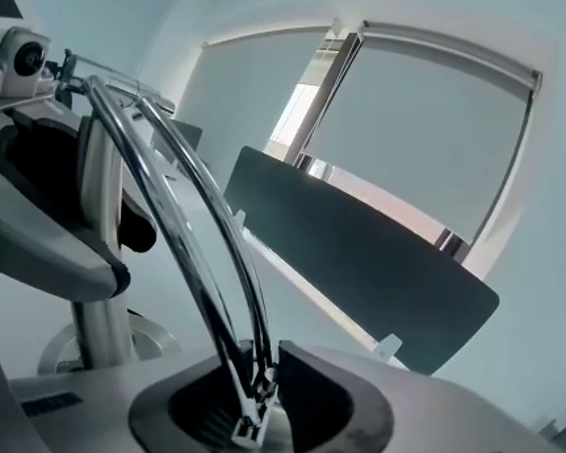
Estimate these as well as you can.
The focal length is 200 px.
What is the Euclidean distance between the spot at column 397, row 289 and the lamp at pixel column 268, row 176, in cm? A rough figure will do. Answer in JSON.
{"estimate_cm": null}
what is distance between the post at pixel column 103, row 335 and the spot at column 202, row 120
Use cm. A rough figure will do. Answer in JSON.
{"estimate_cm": 144}
